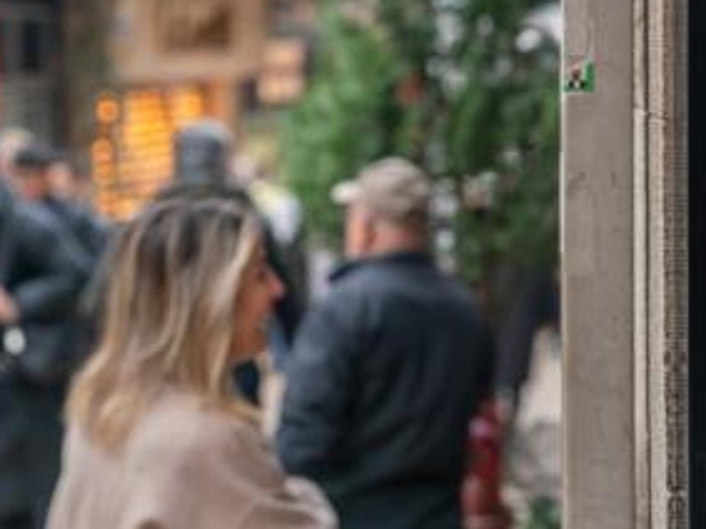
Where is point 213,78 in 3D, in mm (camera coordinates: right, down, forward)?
(-1826, -2434, 29693)

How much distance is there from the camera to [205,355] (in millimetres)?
4028

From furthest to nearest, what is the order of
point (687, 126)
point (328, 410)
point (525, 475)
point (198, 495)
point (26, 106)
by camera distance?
1. point (26, 106)
2. point (525, 475)
3. point (328, 410)
4. point (198, 495)
5. point (687, 126)

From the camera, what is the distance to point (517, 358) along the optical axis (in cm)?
1185

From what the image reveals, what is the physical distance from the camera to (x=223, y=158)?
8.39m

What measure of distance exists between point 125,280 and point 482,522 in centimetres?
262

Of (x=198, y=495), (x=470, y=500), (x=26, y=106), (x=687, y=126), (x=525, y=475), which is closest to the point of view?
(x=687, y=126)

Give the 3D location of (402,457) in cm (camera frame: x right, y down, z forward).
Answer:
(12, 47, 554)

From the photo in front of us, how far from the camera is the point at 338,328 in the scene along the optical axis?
551 centimetres

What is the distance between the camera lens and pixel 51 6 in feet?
73.8

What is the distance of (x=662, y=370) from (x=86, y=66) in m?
20.2

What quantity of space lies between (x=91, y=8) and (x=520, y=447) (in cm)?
1326

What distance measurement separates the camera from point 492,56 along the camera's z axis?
7.29 m

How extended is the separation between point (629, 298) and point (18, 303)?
207 inches

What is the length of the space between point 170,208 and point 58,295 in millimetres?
4188

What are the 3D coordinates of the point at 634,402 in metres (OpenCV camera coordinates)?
(0.40, 0.20, 3.23)

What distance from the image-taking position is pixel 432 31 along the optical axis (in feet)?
24.3

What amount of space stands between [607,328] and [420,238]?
255cm

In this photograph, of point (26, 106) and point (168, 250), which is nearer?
point (168, 250)

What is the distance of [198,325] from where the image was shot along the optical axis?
4.06 m

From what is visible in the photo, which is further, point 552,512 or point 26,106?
point 26,106

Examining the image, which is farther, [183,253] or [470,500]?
[470,500]

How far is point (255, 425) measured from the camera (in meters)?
4.06
